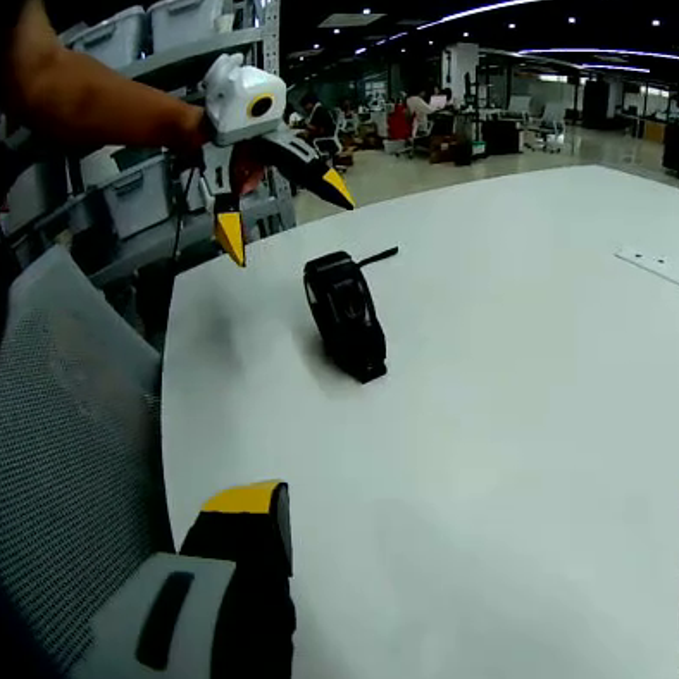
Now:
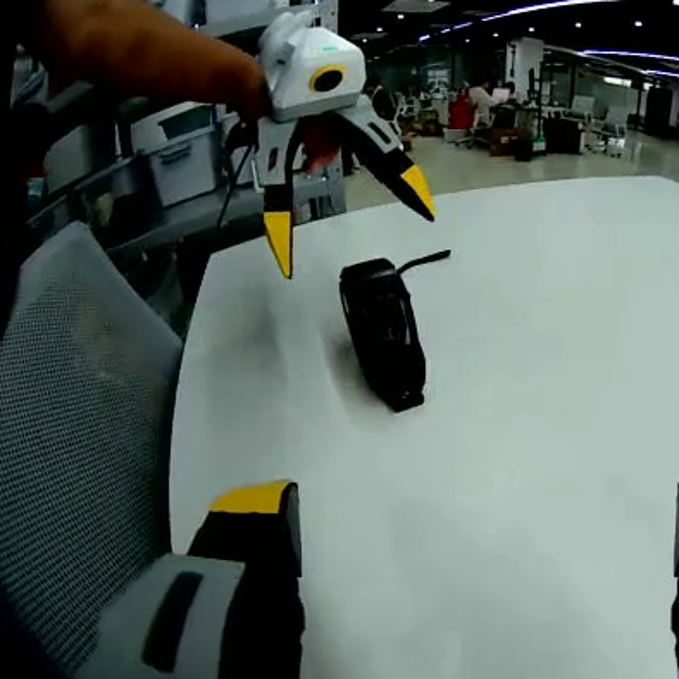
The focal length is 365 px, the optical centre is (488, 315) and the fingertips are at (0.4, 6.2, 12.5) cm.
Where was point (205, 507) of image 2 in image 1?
[197, 508]
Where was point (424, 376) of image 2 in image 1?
[385, 353]
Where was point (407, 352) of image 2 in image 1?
[368, 333]
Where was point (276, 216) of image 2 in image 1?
[228, 216]
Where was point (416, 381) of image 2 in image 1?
[378, 356]
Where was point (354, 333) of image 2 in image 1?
[320, 323]
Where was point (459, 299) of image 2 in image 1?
[410, 288]
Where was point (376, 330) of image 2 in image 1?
[339, 310]
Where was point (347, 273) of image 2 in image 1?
[310, 266]
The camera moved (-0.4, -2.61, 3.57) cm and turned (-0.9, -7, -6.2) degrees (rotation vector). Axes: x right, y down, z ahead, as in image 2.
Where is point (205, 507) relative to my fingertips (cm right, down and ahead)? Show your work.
Same point in image 1: (197, 508)
Lens distortion: too large to triangulate
Depth ≈ 16.3 cm
Right of the camera ≈ -18.9 cm
Down from the camera ≈ 12.8 cm
Offset = (right, down, depth) - fingertips = (-18.9, 12.8, 16.3) - (0.4, 6.2, 12.5) = (-19.3, 6.6, 3.8) cm
Between the fingers? no
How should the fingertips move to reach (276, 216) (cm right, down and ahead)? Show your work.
Same point in image 1: (228, 216)
Lens distortion: too large to triangulate
Depth ≈ 22.5 cm
Right of the camera ≈ -15.3 cm
Down from the camera ≈ -7.2 cm
Offset = (right, down, depth) - fingertips = (-15.3, -7.2, 22.5) - (0.4, 6.2, 12.5) = (-15.7, -13.4, 10.0) cm
Between the fingers? no
